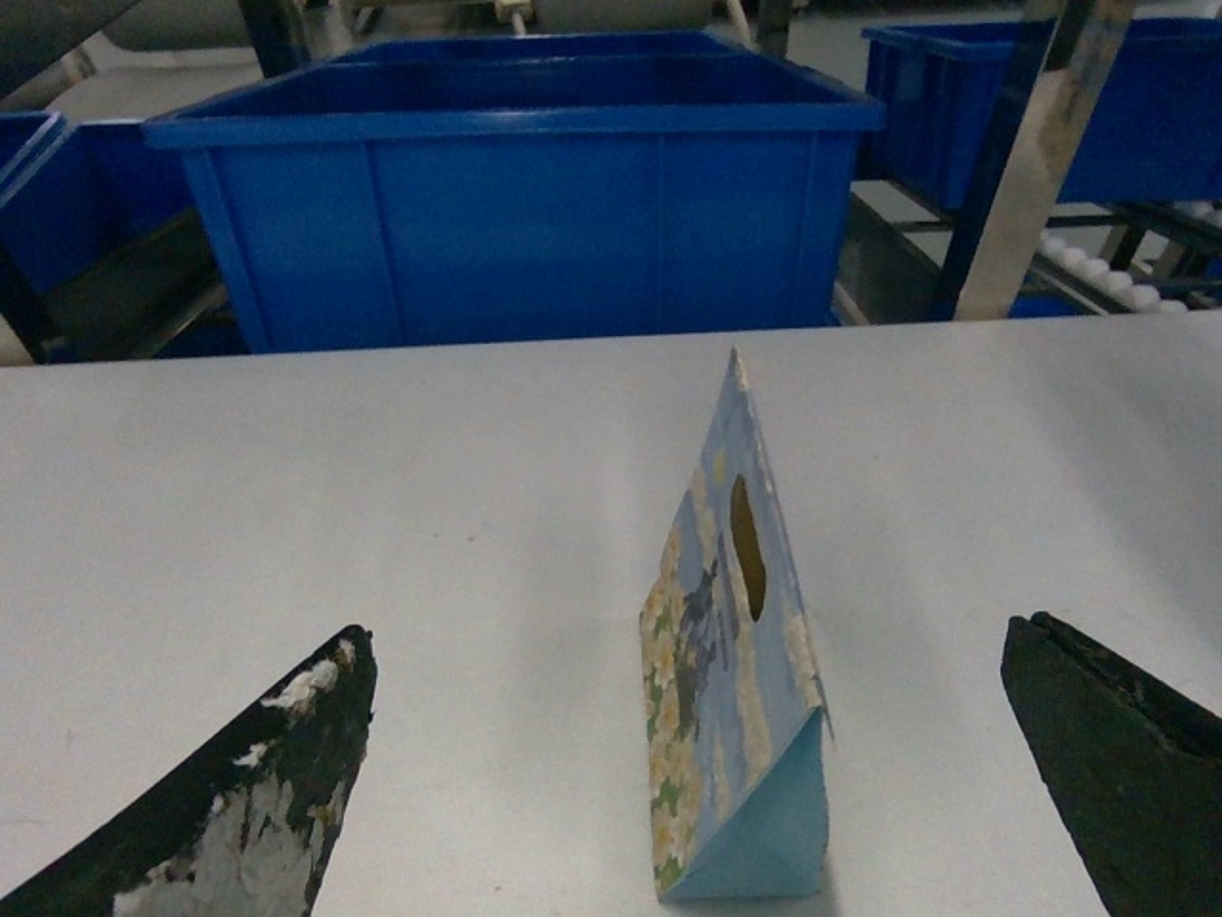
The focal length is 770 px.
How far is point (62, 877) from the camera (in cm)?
6.1
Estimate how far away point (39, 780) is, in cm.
29.1
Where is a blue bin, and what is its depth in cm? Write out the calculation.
Location: (516, 180)
Opposite edges: (195, 204), (854, 172)
Size in the image = √((854 − 195)² + (204 − 172)²) = 660 px
Physical size ≈ 44.0 cm
Depth = focal length × physical size / size in the image = 770 × 44.0 / 660 = 51.3 cm
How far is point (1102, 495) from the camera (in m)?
0.400
